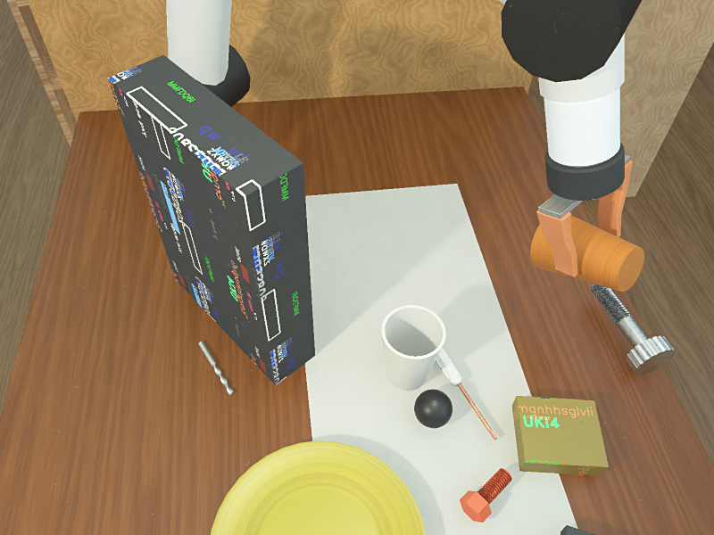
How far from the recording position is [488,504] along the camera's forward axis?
578mm

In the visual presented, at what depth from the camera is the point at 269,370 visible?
26.00 inches

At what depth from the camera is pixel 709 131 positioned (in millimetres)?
2404

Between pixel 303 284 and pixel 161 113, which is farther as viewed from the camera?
pixel 303 284

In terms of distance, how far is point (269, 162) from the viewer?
48.0cm

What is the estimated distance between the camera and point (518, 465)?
62.6 cm

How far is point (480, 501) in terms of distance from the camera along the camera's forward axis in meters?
0.578

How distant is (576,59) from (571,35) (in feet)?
0.062

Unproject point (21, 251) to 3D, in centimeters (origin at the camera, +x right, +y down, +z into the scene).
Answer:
(-105.7, -5.2, 195.0)

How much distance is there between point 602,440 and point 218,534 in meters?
0.383

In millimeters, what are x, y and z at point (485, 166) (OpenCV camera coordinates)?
(190, -150, 915)

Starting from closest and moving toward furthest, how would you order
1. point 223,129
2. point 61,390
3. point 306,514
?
point 223,129, point 306,514, point 61,390

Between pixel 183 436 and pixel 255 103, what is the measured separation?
0.570 metres

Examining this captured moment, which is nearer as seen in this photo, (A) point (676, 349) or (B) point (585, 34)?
(B) point (585, 34)

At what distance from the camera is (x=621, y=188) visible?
1.984 feet

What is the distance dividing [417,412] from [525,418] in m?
0.111

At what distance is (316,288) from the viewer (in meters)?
0.764
